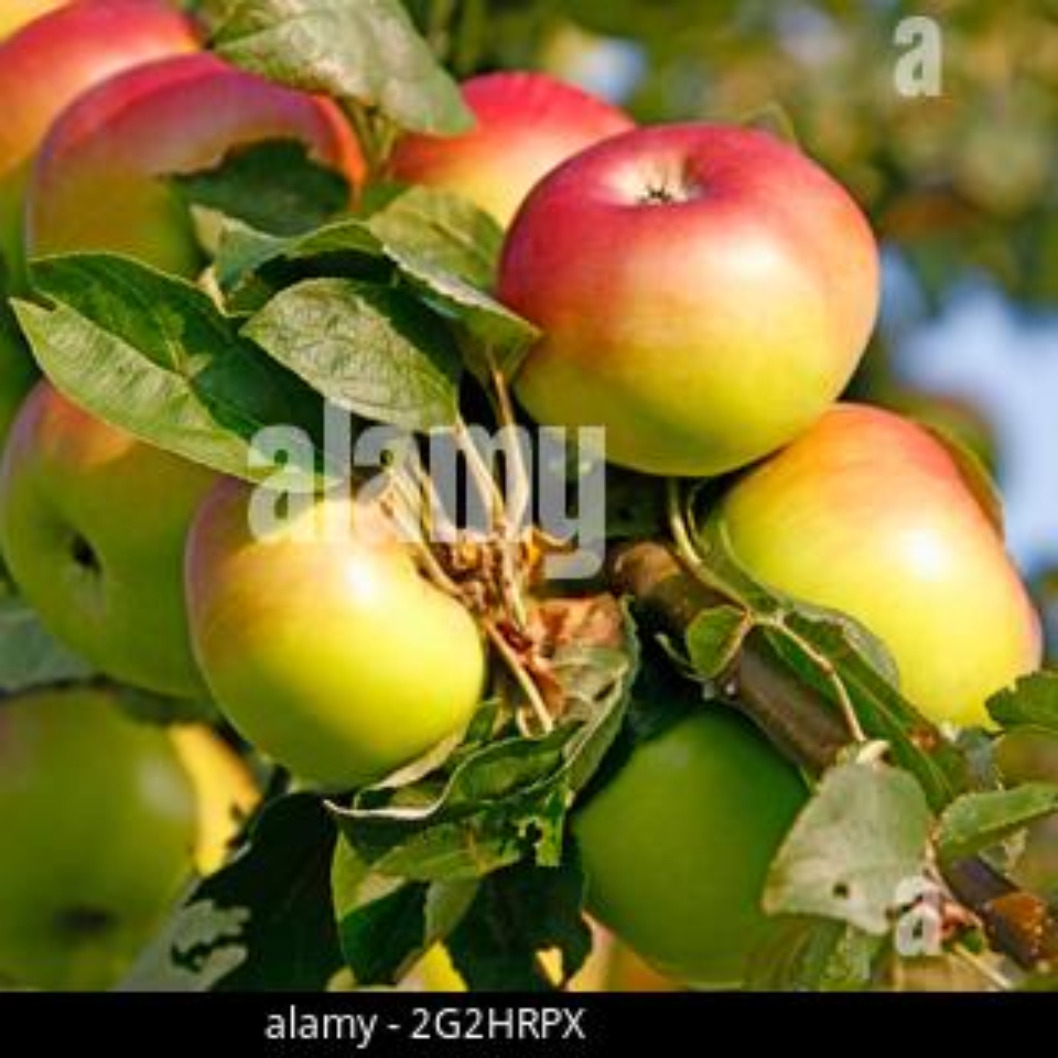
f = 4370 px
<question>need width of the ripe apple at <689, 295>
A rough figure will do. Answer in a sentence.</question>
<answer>Measured across, the ripe apple at <689, 295> comes to 75 mm.</answer>
